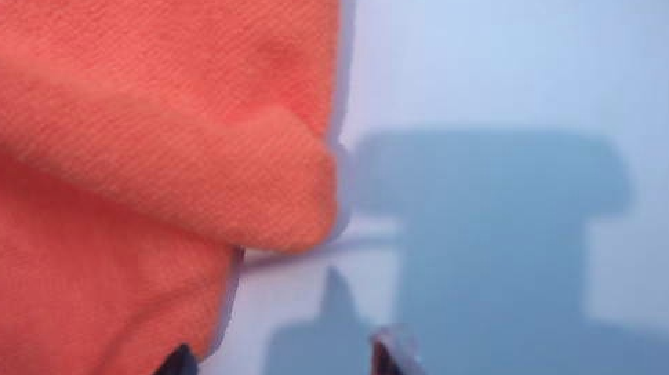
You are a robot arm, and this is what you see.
Estimate the distance from the fingertips to the cloth at x=101, y=99. Roughly is fine. Say it as you would aloud.
nine centimetres

